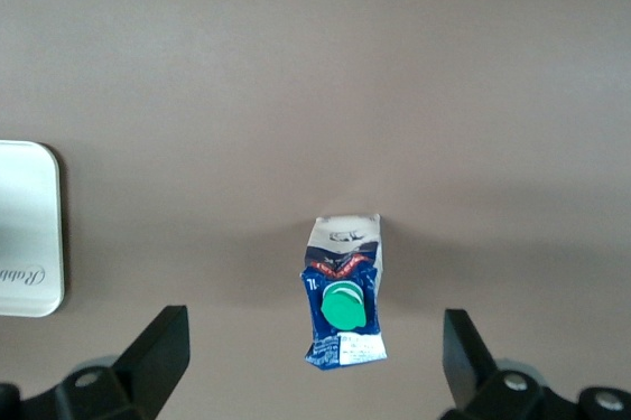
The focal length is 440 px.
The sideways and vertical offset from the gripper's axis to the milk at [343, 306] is 8 millimetres right and 70 millimetres down.
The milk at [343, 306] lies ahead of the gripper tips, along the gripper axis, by 160 millimetres.
